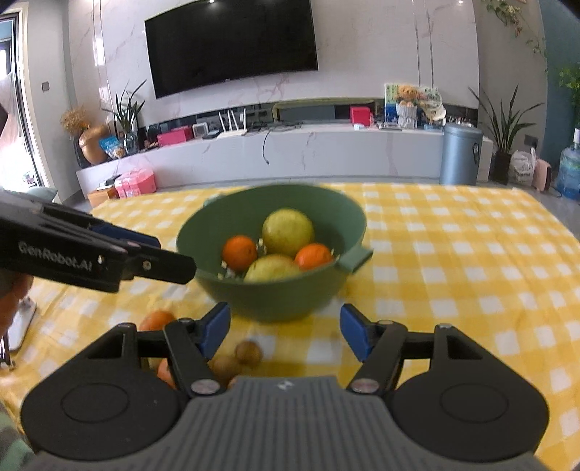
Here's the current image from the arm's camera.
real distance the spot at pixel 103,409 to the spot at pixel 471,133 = 1.671 metres
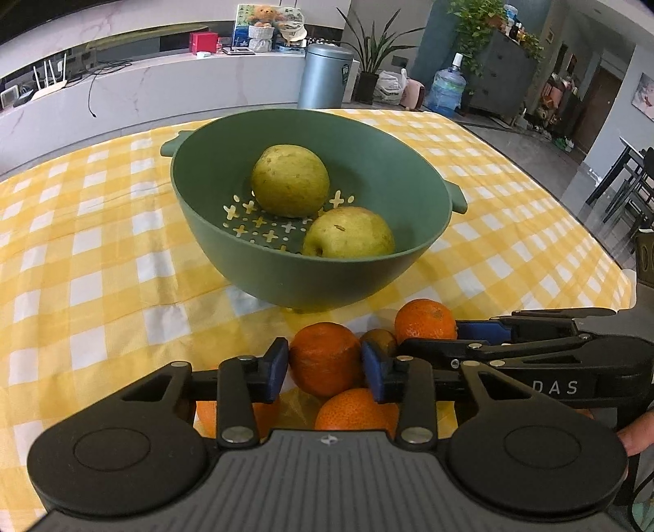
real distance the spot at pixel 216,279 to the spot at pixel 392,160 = 0.182 metres
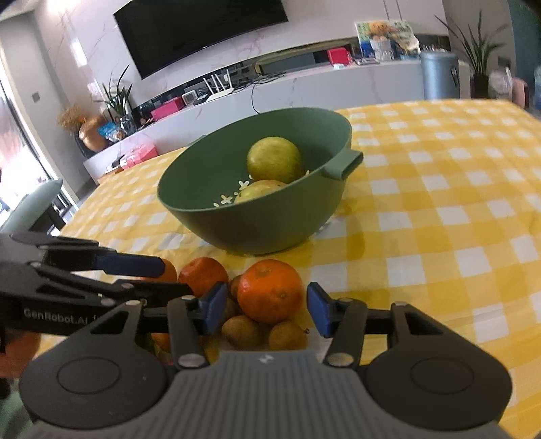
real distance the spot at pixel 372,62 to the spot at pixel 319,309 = 1.742 metres
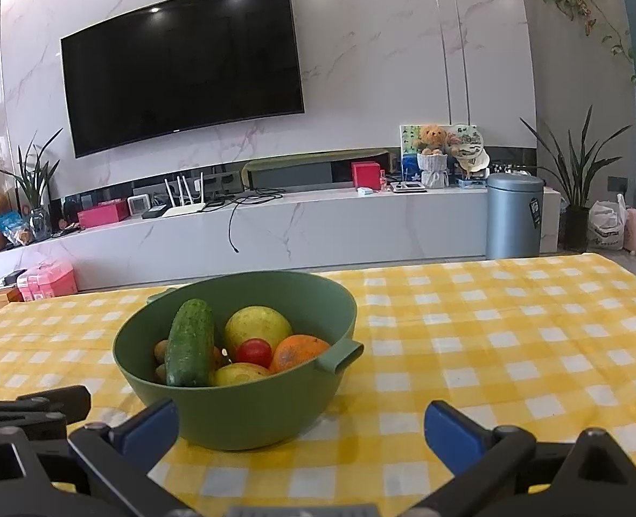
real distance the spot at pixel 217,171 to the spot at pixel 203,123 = 0.263 metres
